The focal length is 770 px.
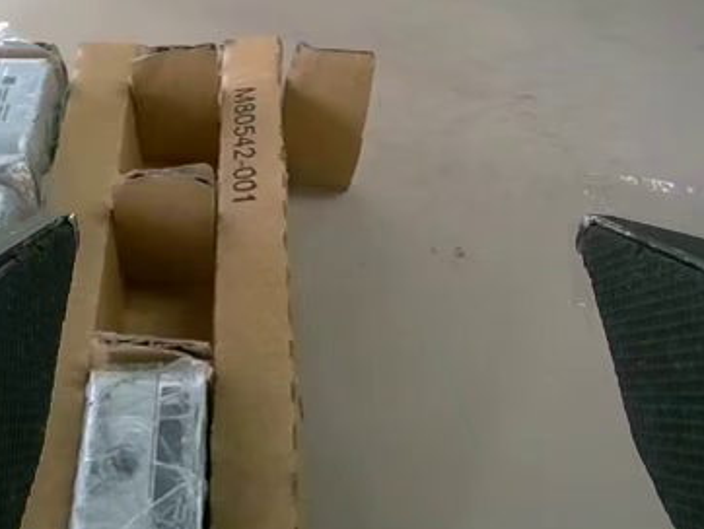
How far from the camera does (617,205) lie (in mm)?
253

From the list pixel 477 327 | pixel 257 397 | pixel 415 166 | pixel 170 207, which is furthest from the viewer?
pixel 415 166

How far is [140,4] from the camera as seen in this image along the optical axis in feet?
0.946

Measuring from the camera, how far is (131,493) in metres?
0.135

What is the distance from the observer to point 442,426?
0.651 feet

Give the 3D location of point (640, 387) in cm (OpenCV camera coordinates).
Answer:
(3.3, 1.4, 9.5)

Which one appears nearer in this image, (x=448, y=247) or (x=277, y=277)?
(x=277, y=277)

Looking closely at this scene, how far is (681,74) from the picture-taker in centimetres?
29.6

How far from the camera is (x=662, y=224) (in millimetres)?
250

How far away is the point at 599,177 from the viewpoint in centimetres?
25.9

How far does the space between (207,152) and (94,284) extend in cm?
7.1

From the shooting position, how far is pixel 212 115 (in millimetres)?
218

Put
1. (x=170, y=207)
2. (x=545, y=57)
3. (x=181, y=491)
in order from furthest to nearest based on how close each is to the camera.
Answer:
(x=545, y=57) → (x=170, y=207) → (x=181, y=491)

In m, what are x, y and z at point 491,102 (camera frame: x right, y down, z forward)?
(0.049, -0.058, 0.275)

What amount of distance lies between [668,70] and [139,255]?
0.699 feet

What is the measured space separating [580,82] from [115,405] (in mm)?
214

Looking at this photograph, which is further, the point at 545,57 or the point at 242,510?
the point at 545,57

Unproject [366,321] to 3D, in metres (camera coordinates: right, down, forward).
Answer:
(0.003, 0.015, 0.214)

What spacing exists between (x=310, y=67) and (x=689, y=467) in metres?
0.154

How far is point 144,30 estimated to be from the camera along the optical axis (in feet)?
0.917

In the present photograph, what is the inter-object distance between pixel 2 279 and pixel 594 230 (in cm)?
7.3

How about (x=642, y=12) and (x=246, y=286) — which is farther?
(x=642, y=12)

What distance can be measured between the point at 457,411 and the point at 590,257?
0.102 m
